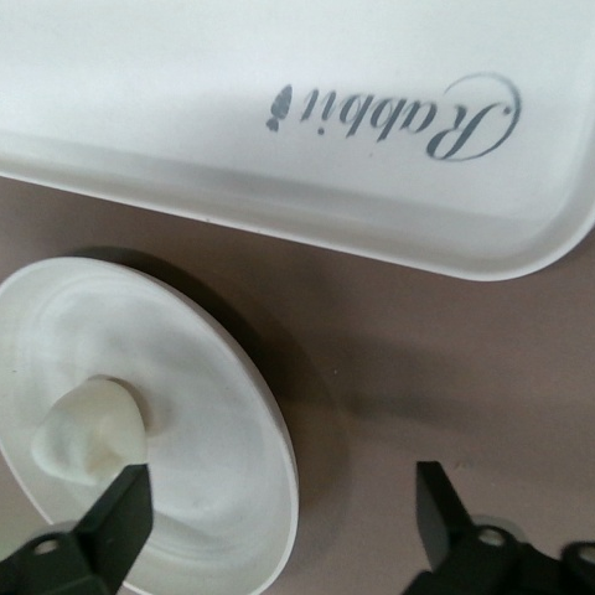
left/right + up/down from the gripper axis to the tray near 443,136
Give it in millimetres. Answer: You'd move 53 millimetres to the right and 114 millimetres up.
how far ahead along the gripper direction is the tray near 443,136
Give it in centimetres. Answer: About 0.8 centimetres, forward only.
